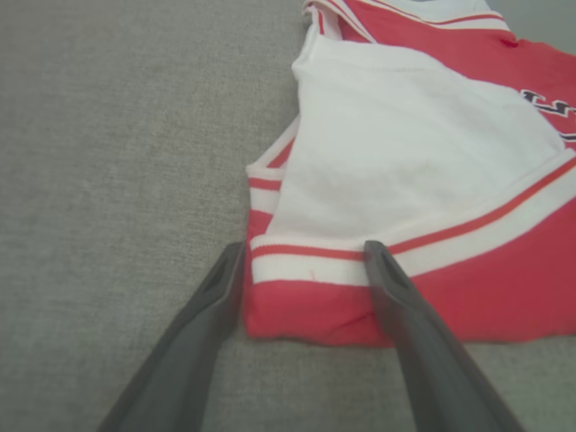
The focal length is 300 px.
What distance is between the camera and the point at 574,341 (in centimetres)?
10.1

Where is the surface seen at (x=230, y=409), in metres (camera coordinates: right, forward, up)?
(-0.016, 0.082, -0.052)

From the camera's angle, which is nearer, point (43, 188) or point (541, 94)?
point (43, 188)

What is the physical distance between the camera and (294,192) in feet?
0.335

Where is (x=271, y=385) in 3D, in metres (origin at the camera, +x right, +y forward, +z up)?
(-0.005, 0.085, -0.048)

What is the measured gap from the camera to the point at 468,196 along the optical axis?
0.370 ft

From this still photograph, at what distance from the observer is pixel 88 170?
109 millimetres

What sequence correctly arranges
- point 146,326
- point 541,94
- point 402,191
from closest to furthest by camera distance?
point 146,326
point 402,191
point 541,94

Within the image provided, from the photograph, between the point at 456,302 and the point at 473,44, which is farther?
the point at 473,44

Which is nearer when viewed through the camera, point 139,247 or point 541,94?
point 139,247

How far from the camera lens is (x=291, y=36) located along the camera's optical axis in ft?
0.594

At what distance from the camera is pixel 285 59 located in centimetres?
16.3

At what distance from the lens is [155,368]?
62 millimetres

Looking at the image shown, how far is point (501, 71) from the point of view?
0.189 meters

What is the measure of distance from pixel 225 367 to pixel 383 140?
0.096 m

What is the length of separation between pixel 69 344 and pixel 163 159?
0.215ft

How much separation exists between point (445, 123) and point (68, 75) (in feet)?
0.559

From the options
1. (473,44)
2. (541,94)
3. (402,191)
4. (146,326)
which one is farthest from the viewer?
(473,44)

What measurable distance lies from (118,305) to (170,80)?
0.103m

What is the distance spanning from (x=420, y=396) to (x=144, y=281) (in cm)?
8.0

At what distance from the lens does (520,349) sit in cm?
9.8

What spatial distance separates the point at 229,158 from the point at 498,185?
111 mm

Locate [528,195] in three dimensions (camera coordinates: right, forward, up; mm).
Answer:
(100, 115, 8)
